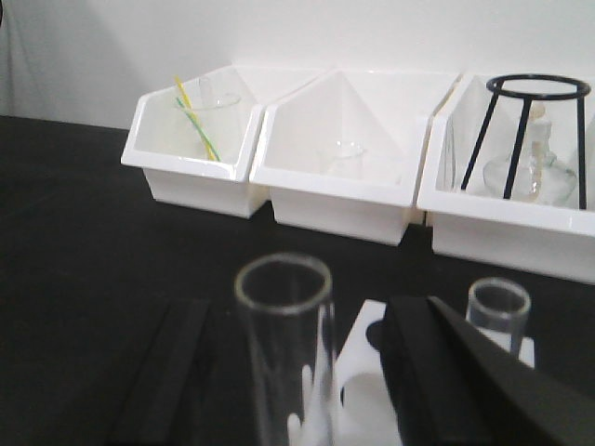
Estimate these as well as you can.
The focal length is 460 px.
Query: Find the distance between the surface at (558, 419) and the camera. Tell me briefly.
Result: Looks like 64 millimetres.
Query: So how much further back is the surface at (189, 257) than the surface at (355, 353), then? Tell me briefly.
Result: It's 224 millimetres deeper.
Query: Looking at this photo, what's the depth of the surface at (55, 276)? Tell me briefly.
Result: Around 409 millimetres.
